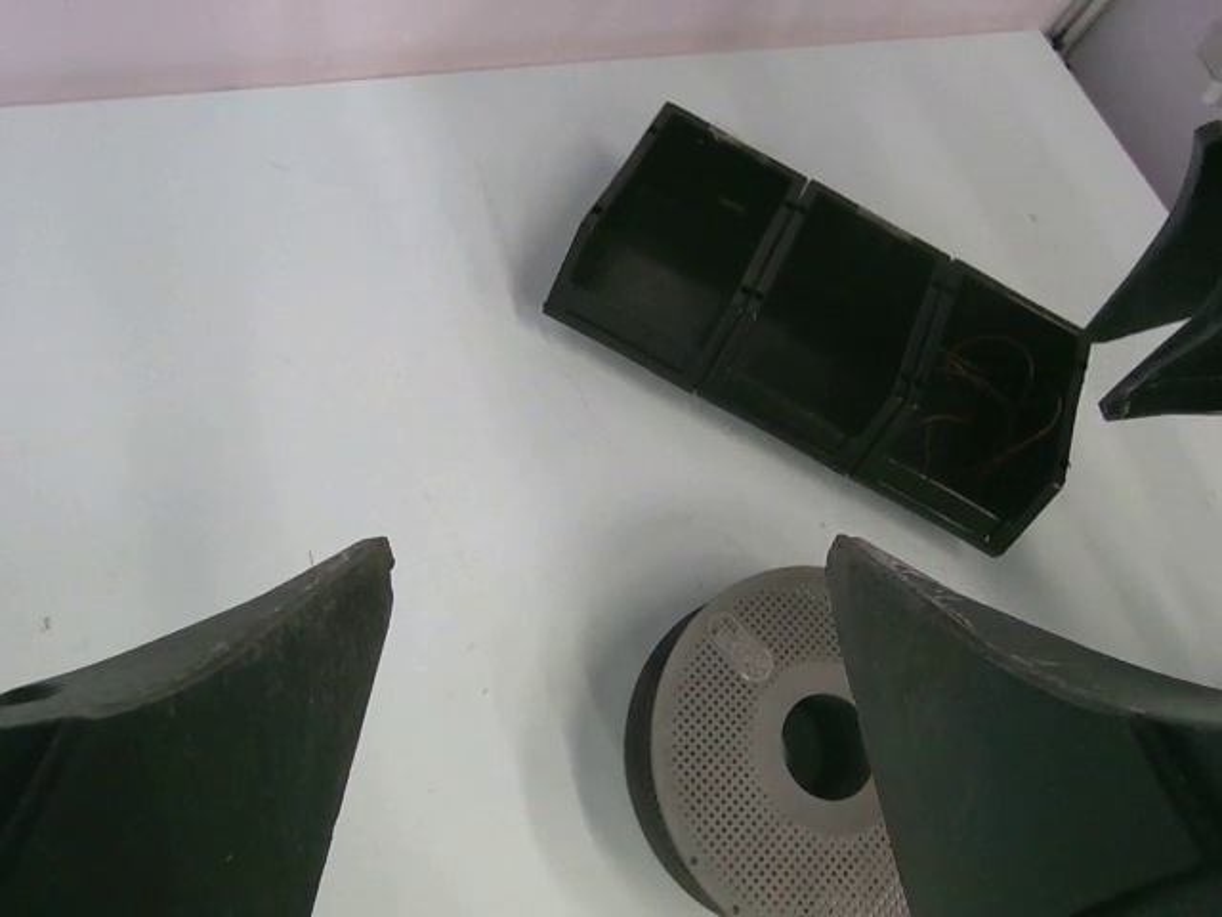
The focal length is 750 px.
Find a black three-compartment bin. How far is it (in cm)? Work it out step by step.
Position in the image: (919, 363)
Endpoints: (597, 202), (1066, 456)
Span in the image = √((1066 − 597)² + (456 − 202)²) = 533 px
Physical span ≈ 36.0 cm
Distance from the camera = focal length × physical span / span in the image = 750 × 36.0 / 533 = 50.7 cm
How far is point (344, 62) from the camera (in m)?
0.58
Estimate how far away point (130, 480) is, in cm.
44.2
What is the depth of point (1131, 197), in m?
0.75
